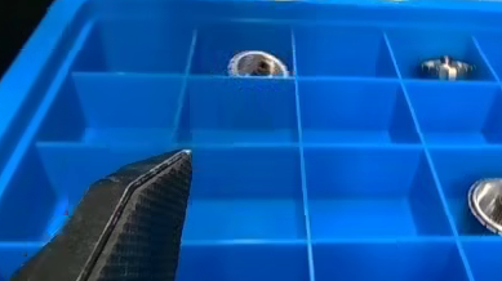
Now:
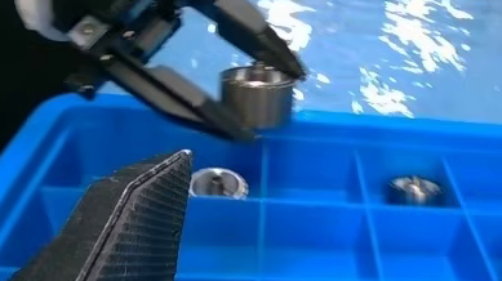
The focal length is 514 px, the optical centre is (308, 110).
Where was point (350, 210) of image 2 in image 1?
[387, 83]
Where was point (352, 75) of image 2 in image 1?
out of view
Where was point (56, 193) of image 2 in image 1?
[92, 78]
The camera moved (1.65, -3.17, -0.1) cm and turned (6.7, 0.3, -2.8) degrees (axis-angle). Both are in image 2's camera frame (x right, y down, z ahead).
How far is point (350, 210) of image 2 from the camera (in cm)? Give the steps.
Match in image 1: (387, 83)
Lens distortion: small
With the camera's turn undone = (387, 83) rotated by (-6.7, -0.3, 2.8) degrees = (384, 147)
Parallax in y = 147 - 210 = -63 px
Pixels from centre = 147 - 110 = 37 px
Depth = (focal length × move down - pixels from centre × move ahead) / parallax = (514 × (-3.17) - 37 × (-0.1)) / (-63) = (-1629.38 - (-3.7)) / (-63) = -1625.68 / (-63) = 25.8 cm
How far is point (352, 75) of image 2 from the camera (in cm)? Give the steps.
Match in image 1: out of view, so can't triangulate
Depth by eye ≈ 48.0 cm
